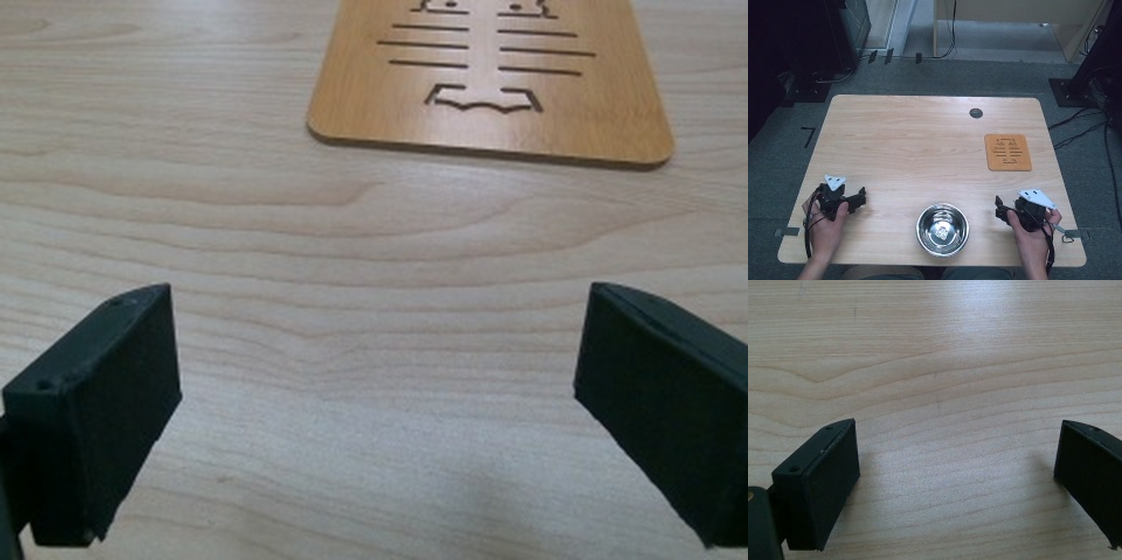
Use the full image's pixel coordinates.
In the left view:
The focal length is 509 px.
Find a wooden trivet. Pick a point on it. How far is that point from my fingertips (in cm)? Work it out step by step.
Where the fingertips would meet: pixel (375, 318), depth ≈ 11.2 cm
Wooden trivet: pixel (489, 73), depth ≈ 21.7 cm
Ahead = object depth - fingertip depth = 21.7 - 11.2 = 10.5 cm
Right of the fingertips ≈ 5.8 cm
Down from the fingertips ≈ -9.8 cm
Straight-line distance = sqrt(ahead^2 + right^2 + down^2) = sqrt(10.5^2 + 5.8^2 + (-9.8)^2) = 15.5 cm
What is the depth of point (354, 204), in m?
0.183
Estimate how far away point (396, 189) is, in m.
0.186
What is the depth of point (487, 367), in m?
0.145
